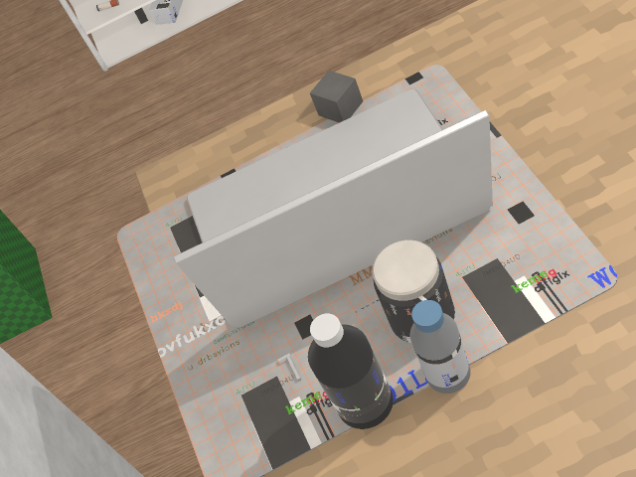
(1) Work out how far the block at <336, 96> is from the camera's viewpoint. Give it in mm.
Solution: About 1246 millimetres.
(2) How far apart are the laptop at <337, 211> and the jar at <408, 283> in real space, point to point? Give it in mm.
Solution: About 106 millimetres.
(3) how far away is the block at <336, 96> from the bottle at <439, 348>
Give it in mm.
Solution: About 447 millimetres.
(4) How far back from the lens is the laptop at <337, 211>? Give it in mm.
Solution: About 972 millimetres.
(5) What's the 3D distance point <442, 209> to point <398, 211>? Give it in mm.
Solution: About 68 millimetres.
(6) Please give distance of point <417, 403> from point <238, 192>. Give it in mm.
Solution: About 399 millimetres.
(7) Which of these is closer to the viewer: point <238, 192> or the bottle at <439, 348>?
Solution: The bottle at <439, 348>.
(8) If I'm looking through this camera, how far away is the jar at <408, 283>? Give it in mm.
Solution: About 968 millimetres.
